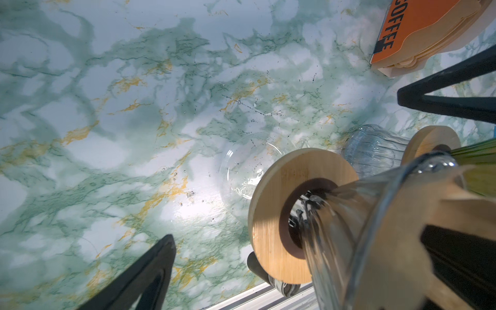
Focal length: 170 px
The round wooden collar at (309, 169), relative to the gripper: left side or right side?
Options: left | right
right

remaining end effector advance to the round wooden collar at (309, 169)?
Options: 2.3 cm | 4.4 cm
4.4 cm

